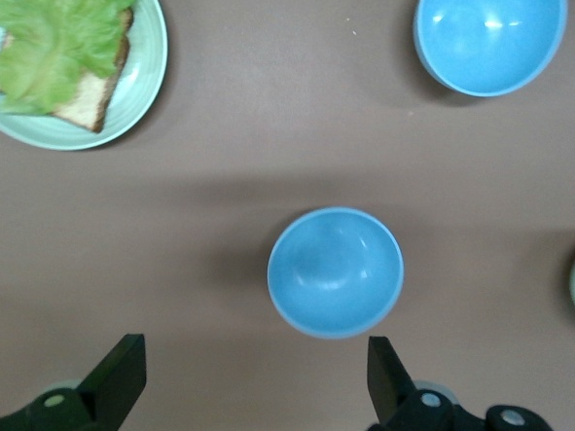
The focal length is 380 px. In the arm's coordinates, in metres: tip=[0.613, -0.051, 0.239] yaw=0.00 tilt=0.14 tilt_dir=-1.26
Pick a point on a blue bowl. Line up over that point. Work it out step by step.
Blue bowl: pixel (489, 21)
Going straight down, the gripper lands at: (262, 209)
Offset right in the picture ≈ 0.230 m
Offset up in the picture ≈ 0.186 m
Picture right, in the arm's axes = (cos(yaw), sin(yaw)) = (cos(0.00), sin(0.00)) = (1.000, 0.000)
Picture up, in the arm's axes = (-sin(yaw), cos(yaw)) = (0.000, 1.000)
Move = offset right × picture right + offset up × picture up = 0.230 × (1.000, 0.000) + 0.186 × (0.000, 1.000) = (0.230, 0.186) m
New position = tip + move = (0.613, -0.051) + (0.230, 0.186) = (0.843, 0.135) m
Distance to move = √(0.230² + 0.186²) = 0.296 m
Lined up already (within 0.02 m)? 0.296 ≥ 0.02, so no
